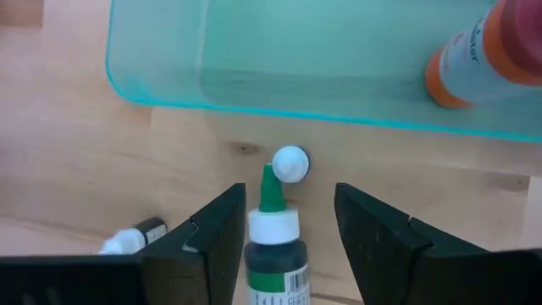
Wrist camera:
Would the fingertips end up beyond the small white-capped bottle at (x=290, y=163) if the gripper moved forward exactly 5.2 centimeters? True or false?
True

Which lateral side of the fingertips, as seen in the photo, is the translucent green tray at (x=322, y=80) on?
right

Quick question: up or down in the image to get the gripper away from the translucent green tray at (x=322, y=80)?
down

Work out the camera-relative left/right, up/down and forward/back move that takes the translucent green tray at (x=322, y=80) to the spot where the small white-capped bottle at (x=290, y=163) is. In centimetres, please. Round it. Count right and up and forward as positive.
(-2, -5, -3)

